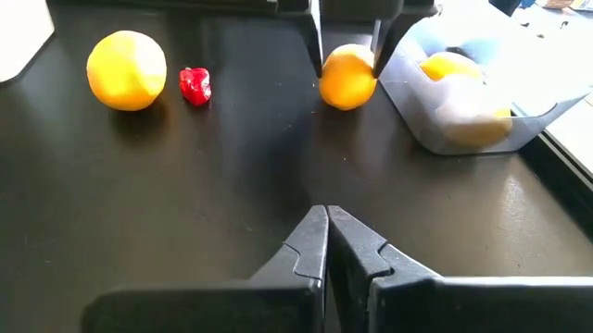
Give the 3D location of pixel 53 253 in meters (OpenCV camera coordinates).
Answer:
(-0.147, 0.051, 0.176)

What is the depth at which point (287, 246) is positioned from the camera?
0.07 metres

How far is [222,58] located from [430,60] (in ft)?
0.73

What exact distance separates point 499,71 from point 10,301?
47.2 cm

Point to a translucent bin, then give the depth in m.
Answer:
(482, 92), 0.230 m

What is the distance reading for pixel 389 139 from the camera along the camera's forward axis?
0.29 metres

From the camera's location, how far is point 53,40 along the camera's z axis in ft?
1.04

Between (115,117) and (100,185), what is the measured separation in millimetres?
73

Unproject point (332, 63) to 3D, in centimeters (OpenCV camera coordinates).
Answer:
(2.7, -9.6, 27.5)

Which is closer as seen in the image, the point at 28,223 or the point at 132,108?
the point at 28,223

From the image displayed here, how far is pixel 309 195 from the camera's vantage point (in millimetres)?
232

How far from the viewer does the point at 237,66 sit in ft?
1.10

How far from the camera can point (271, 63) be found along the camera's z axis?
0.35m

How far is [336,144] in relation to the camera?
274 millimetres

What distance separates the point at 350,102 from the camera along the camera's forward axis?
0.28 metres

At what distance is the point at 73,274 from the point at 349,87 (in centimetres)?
24.2

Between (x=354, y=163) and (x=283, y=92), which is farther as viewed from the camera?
(x=283, y=92)
